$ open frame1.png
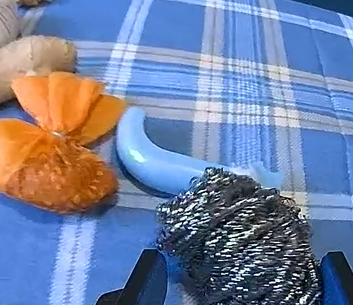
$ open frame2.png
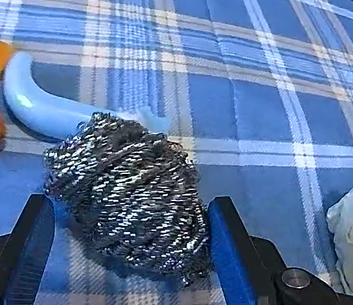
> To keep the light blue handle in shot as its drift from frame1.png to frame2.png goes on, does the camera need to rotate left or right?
left
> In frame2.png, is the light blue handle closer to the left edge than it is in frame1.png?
yes
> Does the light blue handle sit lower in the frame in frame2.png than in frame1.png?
no
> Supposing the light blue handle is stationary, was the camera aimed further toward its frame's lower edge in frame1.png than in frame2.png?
no
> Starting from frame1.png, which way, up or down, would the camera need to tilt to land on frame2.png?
down
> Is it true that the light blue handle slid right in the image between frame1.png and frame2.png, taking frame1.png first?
no
